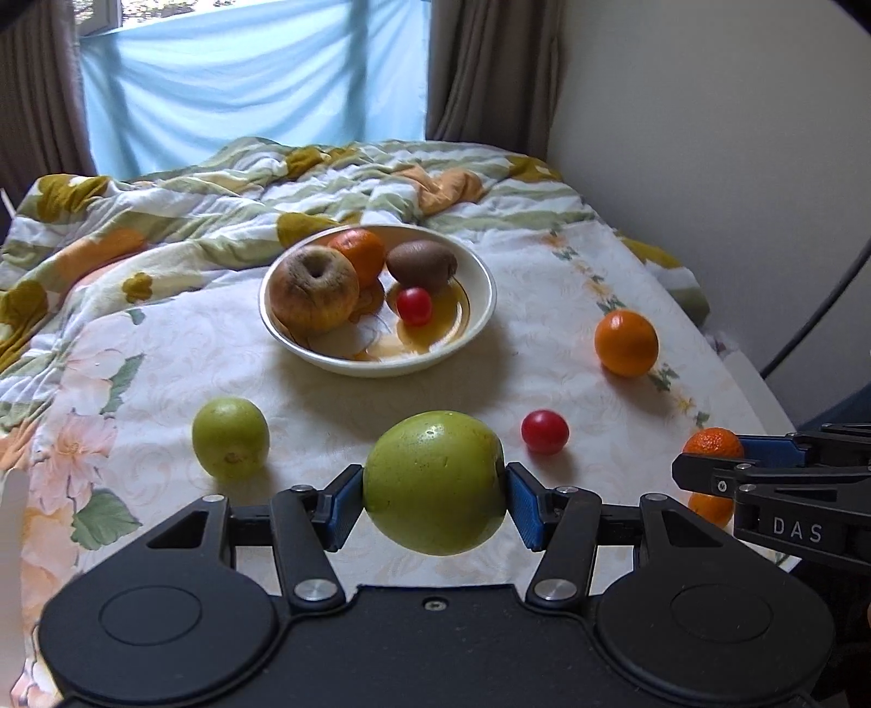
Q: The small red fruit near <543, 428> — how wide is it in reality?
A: Around 3.2 cm across.
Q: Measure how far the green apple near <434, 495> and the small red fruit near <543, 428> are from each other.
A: They're about 15.3 cm apart.
